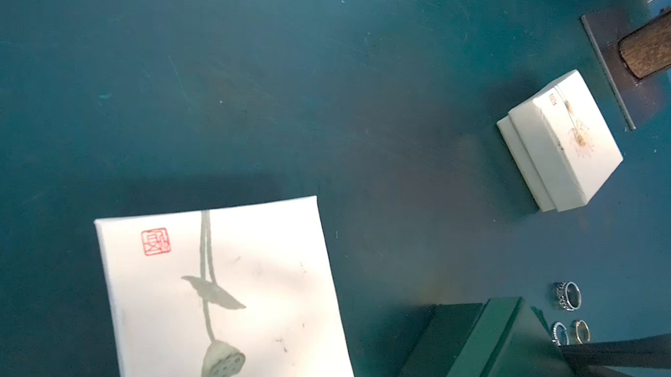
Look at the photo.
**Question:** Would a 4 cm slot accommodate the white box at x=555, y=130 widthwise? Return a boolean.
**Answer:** False

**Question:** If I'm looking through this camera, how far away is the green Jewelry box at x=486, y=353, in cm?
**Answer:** It's roughly 15.8 cm from the lens.

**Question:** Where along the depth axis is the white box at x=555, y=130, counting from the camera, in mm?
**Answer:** That's 245 mm.

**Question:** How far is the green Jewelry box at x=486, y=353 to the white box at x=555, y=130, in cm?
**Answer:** Just about 17.9 cm.

